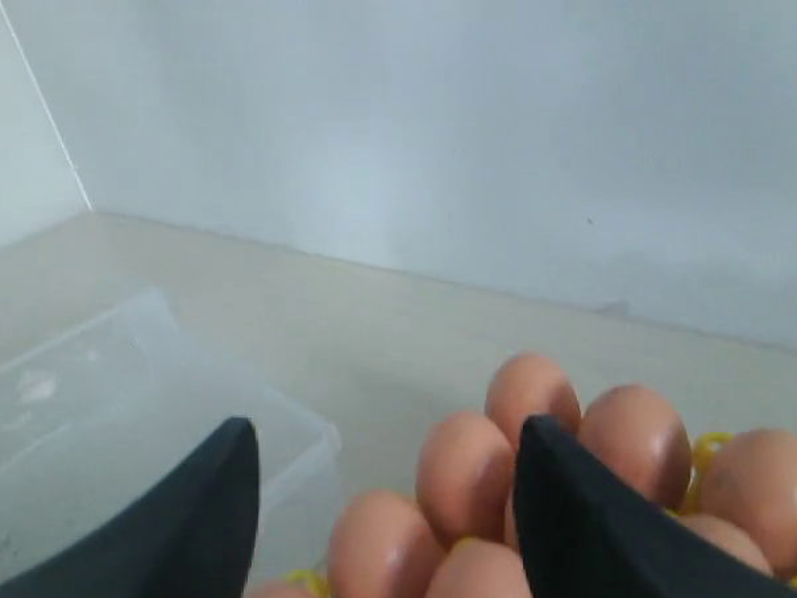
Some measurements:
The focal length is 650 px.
Does the box @ <79, 424> come after or before the image centre in a left-to-right scan?
=> before
Relative to the egg @ <632, 428>, is the camera's pointing error a leftward one?
=> yes
